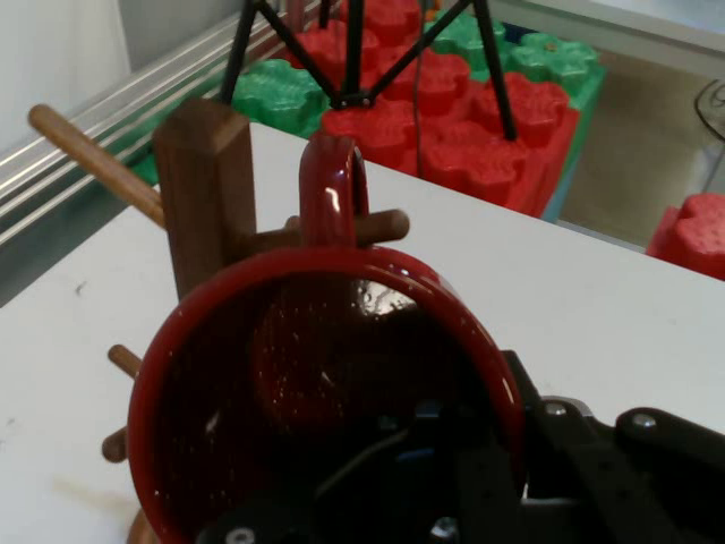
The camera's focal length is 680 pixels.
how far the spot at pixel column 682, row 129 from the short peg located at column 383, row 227 I'd say 1.93 m.
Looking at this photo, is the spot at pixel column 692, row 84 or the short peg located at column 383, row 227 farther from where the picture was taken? The spot at pixel column 692, row 84 is deeper.
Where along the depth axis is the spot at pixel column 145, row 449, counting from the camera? It's roughly 0.16 m from the lens.
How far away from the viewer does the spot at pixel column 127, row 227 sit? That's 0.65 m.
